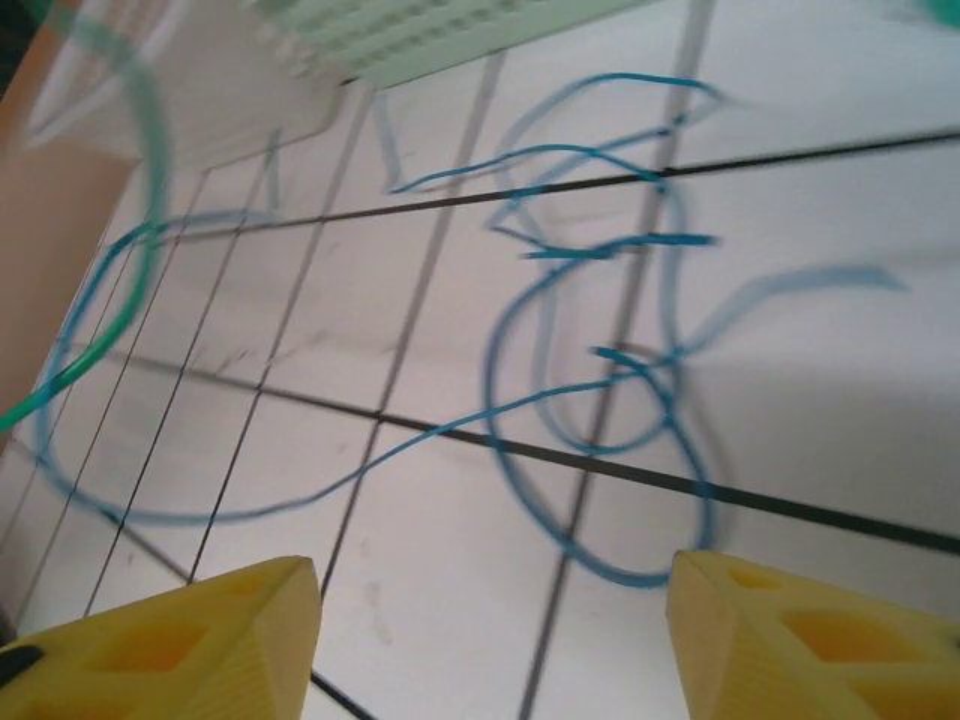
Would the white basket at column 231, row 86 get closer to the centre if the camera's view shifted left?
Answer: Yes.
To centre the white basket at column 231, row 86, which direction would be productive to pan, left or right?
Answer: Left.
